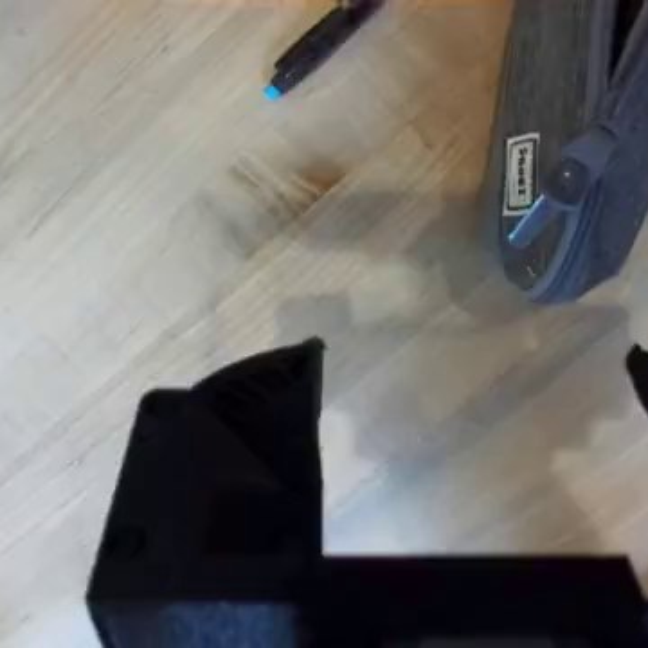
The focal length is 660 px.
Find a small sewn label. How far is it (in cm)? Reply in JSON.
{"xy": [521, 197], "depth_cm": 30.4}
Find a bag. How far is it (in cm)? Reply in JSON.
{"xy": [602, 53], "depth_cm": 25.7}
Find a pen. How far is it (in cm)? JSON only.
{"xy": [333, 29], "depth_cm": 34.7}
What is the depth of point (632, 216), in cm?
29.7
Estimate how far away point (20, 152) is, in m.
0.373
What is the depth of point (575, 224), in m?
0.273
